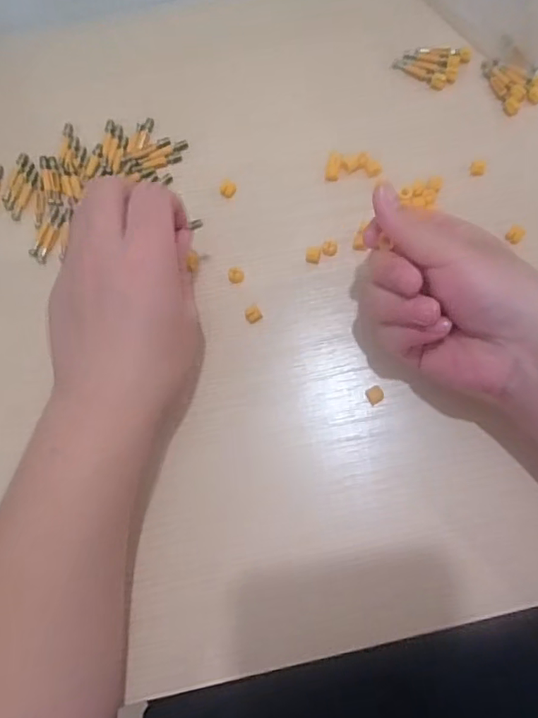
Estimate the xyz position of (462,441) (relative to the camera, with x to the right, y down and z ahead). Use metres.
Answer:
(0.125, 0.053, 0.350)

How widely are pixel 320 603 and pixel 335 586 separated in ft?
0.045

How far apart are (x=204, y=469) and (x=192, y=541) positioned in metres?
0.044

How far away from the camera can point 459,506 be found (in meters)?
0.346

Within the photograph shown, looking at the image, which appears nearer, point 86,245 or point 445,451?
point 86,245

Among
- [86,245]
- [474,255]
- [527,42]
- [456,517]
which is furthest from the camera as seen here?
[527,42]

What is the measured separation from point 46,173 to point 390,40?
0.285m

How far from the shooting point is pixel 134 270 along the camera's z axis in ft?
1.008

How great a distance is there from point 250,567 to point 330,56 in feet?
1.240

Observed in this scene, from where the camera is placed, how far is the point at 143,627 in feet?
1.147

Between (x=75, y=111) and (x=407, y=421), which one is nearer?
(x=407, y=421)

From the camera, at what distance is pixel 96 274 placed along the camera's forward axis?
310 mm

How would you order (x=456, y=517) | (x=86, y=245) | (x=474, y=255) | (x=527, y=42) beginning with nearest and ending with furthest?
(x=474, y=255), (x=86, y=245), (x=456, y=517), (x=527, y=42)

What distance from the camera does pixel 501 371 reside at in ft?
0.928

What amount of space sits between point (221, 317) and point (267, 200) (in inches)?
3.73

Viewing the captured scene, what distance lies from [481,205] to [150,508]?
12.18 inches

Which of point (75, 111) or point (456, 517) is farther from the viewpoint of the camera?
point (75, 111)

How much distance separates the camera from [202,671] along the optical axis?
1.120ft

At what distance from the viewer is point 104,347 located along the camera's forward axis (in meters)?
0.311

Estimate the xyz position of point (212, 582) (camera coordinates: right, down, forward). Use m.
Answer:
(-0.034, 0.138, 0.354)

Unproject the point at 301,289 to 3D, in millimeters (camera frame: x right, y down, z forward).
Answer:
(23, -50, 382)

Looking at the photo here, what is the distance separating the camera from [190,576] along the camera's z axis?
0.355 m

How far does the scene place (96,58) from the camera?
1.421ft
